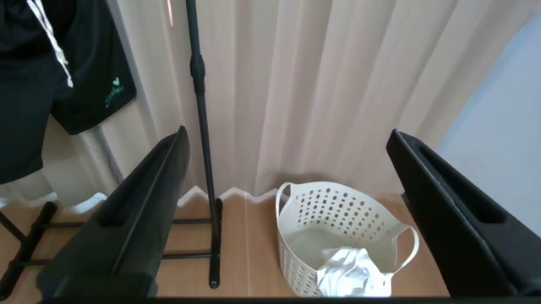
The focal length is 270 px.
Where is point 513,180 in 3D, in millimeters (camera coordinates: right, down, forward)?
(814, 90, 886)

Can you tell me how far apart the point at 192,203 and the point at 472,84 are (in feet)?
4.211

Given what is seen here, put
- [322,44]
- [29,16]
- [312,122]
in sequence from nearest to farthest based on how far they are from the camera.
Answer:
[29,16], [322,44], [312,122]

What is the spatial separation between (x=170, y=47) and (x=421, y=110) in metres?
0.961

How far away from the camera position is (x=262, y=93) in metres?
0.949

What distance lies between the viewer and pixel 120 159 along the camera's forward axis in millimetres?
1071

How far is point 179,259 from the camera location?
3.702 ft

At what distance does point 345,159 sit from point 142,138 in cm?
87.5

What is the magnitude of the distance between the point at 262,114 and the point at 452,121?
2.590 feet

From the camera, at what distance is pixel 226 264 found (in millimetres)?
1133

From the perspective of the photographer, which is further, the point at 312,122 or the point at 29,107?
the point at 312,122

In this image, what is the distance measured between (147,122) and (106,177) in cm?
33.0

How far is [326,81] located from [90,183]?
44.04 inches

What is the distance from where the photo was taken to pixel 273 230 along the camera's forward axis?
126.3cm

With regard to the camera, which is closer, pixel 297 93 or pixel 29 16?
pixel 29 16

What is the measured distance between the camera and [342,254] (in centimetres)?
86.5

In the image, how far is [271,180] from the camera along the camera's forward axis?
133.1 centimetres

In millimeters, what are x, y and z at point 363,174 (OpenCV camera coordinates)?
(470, 105, 1341)

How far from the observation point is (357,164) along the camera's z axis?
1287 millimetres

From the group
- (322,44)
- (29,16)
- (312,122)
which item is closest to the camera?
(29,16)

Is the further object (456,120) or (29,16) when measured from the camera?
(456,120)

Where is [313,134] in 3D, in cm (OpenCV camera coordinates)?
(18.3, -7.4, 109.7)

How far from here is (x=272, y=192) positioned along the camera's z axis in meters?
1.393
